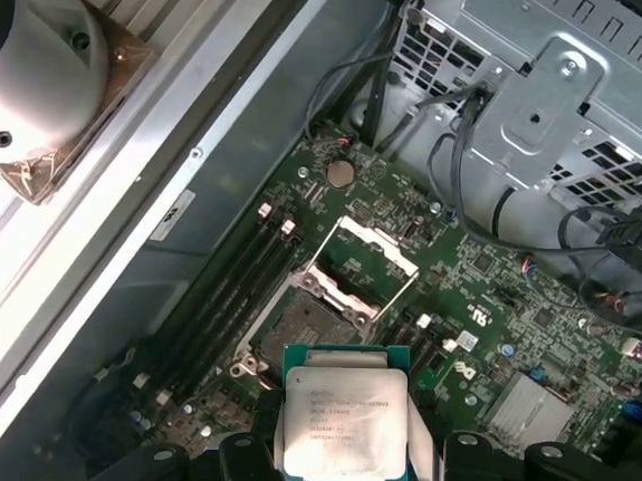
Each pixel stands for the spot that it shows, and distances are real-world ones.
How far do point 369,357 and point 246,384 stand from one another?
18.4cm

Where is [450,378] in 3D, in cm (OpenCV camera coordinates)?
(9.3, 10.0, 31.8)

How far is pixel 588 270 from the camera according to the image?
0.312 metres

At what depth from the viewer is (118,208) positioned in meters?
0.179

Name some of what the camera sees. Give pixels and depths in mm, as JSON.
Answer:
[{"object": "cpu", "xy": [344, 429], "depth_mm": 154}]

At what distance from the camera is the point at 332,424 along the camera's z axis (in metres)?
0.154

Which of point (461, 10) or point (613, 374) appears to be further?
point (613, 374)

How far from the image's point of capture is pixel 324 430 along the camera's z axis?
0.154 metres

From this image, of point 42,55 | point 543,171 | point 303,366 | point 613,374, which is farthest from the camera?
point 613,374

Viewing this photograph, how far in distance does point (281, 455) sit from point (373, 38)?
29.4 centimetres

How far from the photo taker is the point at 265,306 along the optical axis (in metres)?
0.323

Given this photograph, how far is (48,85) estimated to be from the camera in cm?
30.5

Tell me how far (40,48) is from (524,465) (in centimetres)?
35.0

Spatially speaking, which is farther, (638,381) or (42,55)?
(638,381)

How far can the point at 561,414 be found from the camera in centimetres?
30.7

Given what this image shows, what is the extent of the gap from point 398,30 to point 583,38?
12.0cm

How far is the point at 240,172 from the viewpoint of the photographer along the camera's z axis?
270 millimetres

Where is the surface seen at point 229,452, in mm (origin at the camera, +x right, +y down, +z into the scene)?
(-22, 50, 105)
